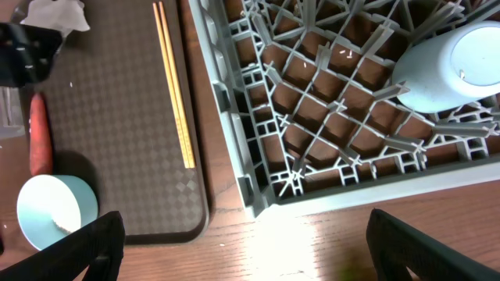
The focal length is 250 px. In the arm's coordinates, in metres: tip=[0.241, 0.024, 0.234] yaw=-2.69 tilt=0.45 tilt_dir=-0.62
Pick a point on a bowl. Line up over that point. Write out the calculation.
Bowl: at (56, 199)
Where the gripper would land: (290, 161)
Gap right in the picture ~ -0.369 m
Gap up in the picture ~ -0.075 m
Picture right, in the arm's axes = (cos(yaw), sin(yaw)) = (cos(-2.69), sin(-2.69)) = (-0.900, -0.436)
Picture up, in the arm's axes = (-sin(yaw), cos(yaw)) = (0.436, -0.900)
Move = gap right * picture right + gap up * picture up = -0.369 * (-0.900, -0.436) + (-0.075) * (0.436, -0.900) = (0.299, 0.228) m
Goal = tip + move = (0.241, 0.024) + (0.299, 0.228) = (0.540, 0.252) m
Distance to move = sqrt(0.299**2 + 0.228**2) = 0.376 m
Already lined up (within 0.02 m)? 0.376 >= 0.02, so no
